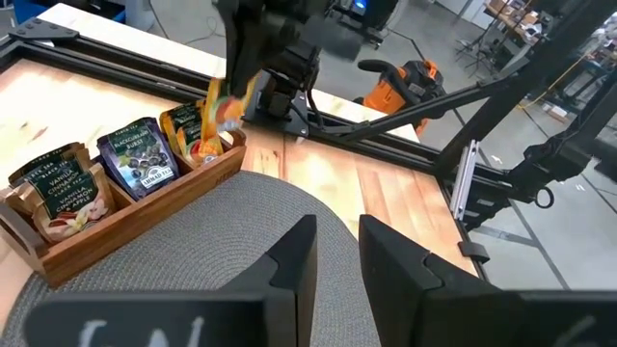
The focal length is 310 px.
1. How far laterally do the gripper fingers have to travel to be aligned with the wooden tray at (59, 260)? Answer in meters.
0.216 m to the left.
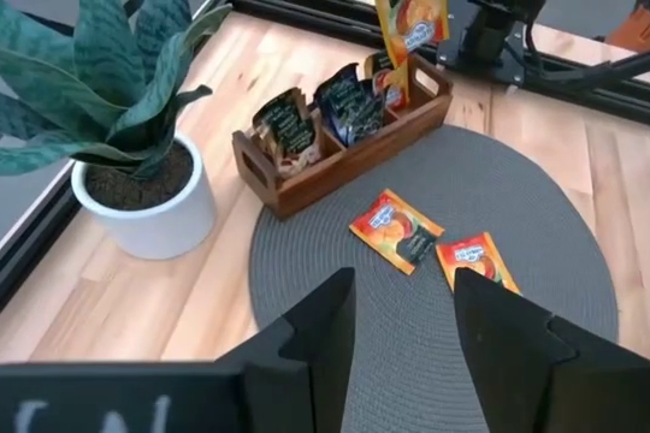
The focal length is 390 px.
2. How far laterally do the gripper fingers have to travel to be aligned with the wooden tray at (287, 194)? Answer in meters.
0.088 m to the left.
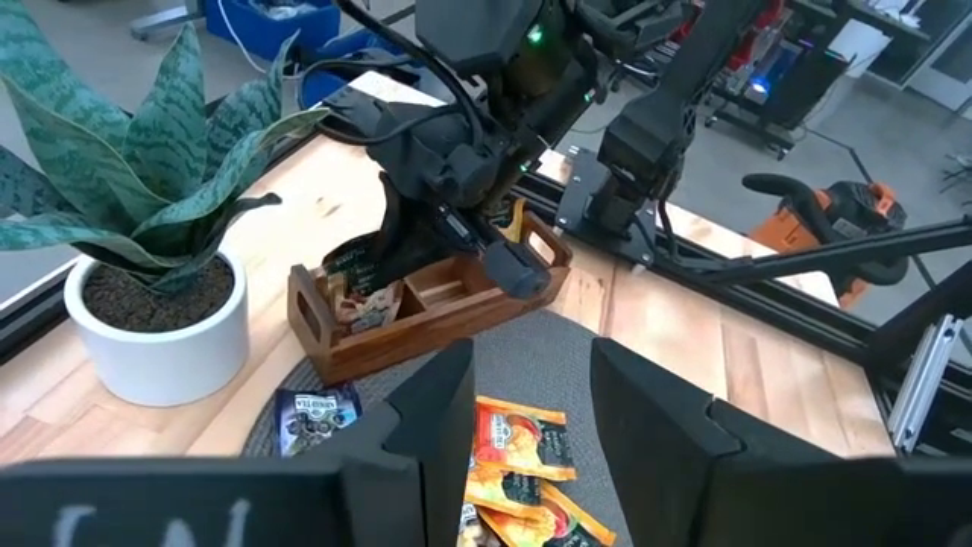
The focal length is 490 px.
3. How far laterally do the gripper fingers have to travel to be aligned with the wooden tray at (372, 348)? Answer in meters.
0.098 m to the left.
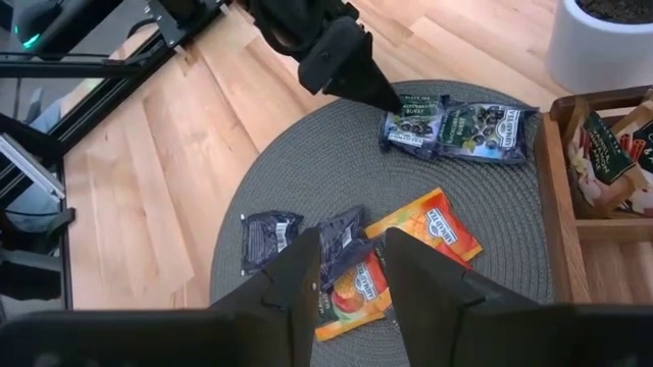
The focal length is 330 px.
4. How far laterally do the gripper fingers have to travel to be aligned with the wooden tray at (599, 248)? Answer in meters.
0.179 m to the right.
